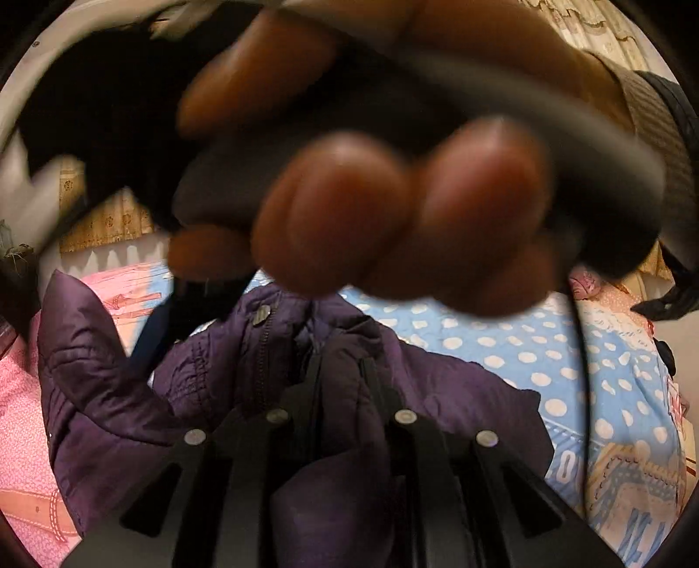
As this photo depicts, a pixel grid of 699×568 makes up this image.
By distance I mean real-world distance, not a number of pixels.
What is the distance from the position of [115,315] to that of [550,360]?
82.4cm

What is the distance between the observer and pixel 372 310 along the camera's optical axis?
1.648 ft

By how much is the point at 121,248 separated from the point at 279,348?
1.961m

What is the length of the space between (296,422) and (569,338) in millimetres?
560

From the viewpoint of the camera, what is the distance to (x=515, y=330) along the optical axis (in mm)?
433

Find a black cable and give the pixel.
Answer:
[581, 372]

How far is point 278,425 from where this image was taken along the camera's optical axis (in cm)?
9.2

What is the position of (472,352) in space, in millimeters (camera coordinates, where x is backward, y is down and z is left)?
(-362, 78, -193)

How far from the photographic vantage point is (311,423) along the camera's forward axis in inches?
3.90

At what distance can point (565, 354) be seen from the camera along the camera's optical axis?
1.124ft

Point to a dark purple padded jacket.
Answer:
(101, 393)

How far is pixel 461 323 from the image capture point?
45.8cm

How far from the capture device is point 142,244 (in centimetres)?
146.9

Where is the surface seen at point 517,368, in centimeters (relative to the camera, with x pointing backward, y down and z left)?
(-31.8, 9.9, -25.1)

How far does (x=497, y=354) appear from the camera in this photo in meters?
0.357
